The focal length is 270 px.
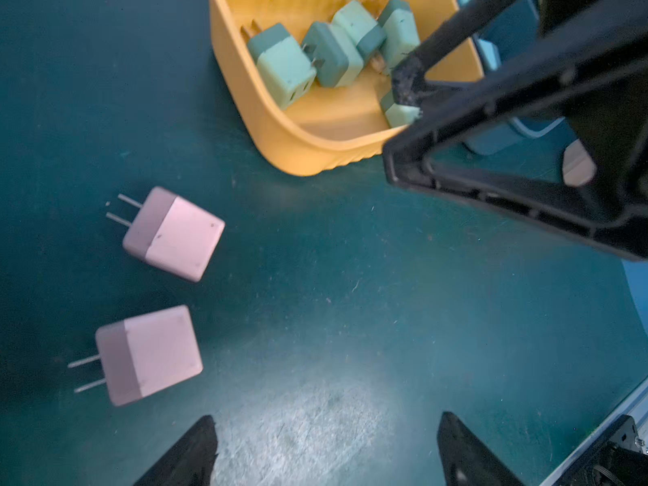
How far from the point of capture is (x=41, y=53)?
0.580 ft

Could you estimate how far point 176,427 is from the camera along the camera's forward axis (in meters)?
0.17

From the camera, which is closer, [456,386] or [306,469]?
[306,469]

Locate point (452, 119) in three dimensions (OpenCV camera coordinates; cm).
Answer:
(3.5, -3.2, 7.6)

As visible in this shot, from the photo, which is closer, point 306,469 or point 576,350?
point 306,469

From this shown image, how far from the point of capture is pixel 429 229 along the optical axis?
28.6 centimetres

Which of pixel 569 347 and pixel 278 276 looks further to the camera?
pixel 569 347

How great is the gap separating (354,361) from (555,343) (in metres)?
0.30

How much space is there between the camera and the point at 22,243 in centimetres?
15.4

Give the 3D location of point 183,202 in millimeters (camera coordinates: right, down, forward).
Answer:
(-86, -22, 169)

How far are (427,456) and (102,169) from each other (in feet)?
1.08

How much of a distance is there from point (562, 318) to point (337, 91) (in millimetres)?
400

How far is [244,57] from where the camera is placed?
0.535 ft

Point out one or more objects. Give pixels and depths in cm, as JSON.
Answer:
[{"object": "orange tray", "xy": [263, 126], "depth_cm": 18.6}]

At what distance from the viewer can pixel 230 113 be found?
8.65 inches

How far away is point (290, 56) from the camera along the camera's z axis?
218 millimetres

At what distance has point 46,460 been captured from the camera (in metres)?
0.14

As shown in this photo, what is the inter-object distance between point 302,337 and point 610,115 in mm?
192
